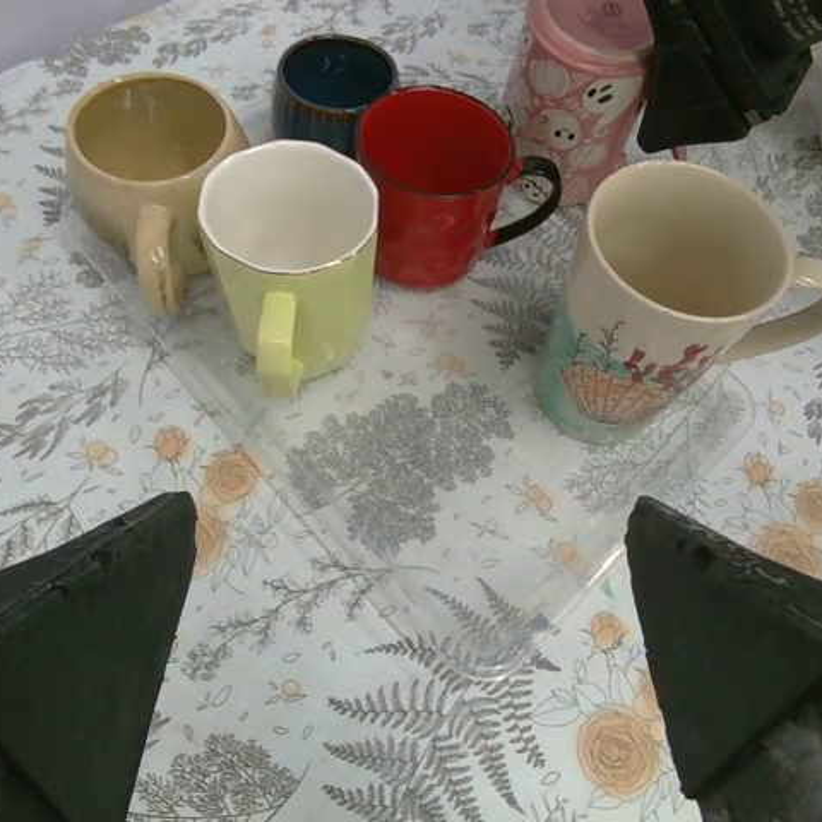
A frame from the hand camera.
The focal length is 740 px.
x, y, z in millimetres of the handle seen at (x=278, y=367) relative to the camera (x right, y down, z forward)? (-60, -22, 322)
